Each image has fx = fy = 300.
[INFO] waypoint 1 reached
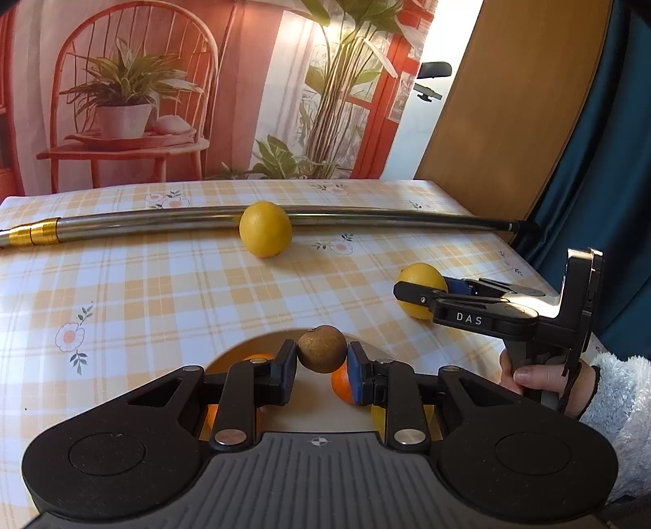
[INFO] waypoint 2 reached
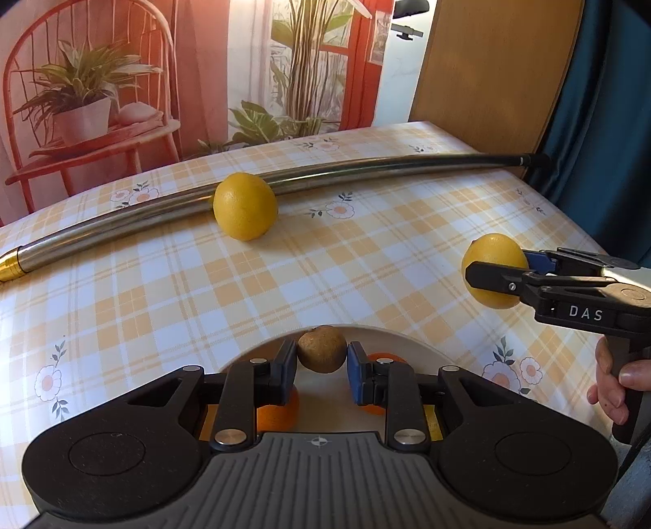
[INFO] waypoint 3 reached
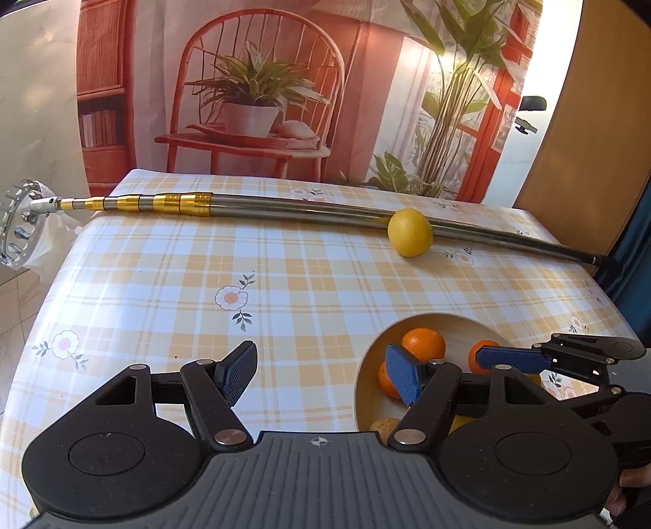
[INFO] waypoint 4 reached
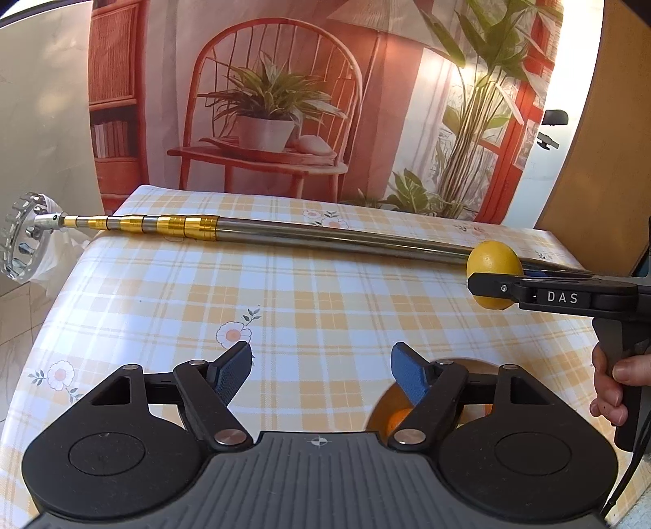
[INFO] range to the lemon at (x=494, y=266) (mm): 228
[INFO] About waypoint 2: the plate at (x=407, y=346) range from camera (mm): 189
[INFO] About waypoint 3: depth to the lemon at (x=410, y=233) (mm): 349
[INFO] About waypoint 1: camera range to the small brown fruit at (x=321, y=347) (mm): 139
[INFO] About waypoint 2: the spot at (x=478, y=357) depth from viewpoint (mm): 216
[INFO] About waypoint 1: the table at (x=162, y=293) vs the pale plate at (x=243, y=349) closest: pale plate
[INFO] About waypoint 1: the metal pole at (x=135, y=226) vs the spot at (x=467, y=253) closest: metal pole at (x=135, y=226)
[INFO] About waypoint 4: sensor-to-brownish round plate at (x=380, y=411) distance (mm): 195
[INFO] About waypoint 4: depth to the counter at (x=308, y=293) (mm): 313
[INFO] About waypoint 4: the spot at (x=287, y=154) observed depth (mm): 707
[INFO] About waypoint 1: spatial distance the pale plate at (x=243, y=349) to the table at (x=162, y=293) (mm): 111
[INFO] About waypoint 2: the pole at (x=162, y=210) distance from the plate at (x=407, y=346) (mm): 245
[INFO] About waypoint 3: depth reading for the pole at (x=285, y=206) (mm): 375
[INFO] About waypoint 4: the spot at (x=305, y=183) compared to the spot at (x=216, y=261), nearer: spot at (x=216, y=261)
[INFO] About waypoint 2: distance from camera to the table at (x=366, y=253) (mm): 281
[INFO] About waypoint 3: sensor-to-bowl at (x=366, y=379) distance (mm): 213
